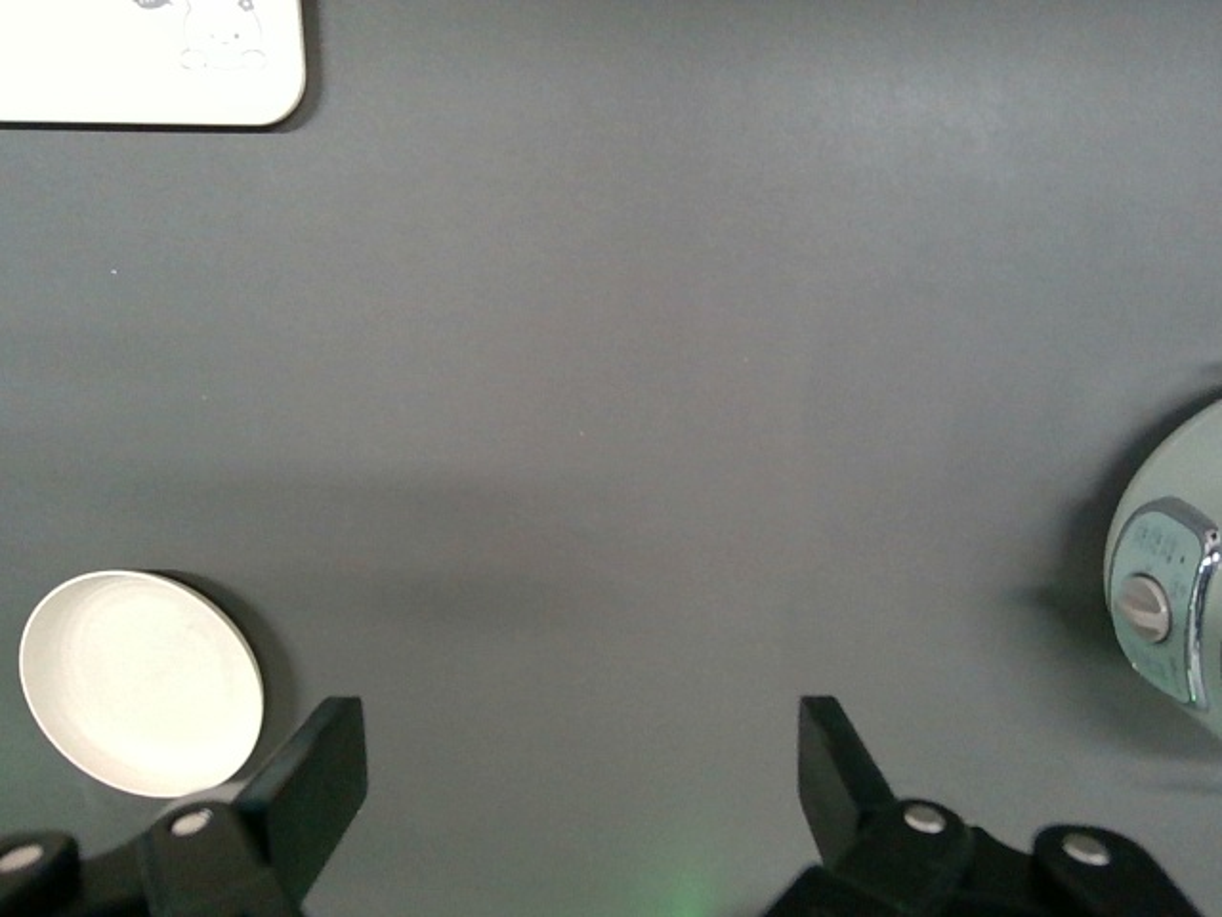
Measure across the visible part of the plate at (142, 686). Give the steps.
Actual size ≈ 20.1 cm
Opposite edges: (52, 591), (232, 772)
Size in the image = sqrt((232 - 52)^2 + (772 - 591)^2) = 255 px
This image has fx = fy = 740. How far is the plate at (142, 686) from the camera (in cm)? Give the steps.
Distance = focal length * actual size / size in the image = 740 * 20.1 / 255 = 58.3 cm
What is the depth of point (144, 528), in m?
0.575
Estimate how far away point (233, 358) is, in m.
0.535
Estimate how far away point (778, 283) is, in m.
0.492
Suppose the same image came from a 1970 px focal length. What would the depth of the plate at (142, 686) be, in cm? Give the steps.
Distance = focal length * actual size / size in the image = 1970 * 20.1 / 255 = 155.3 cm
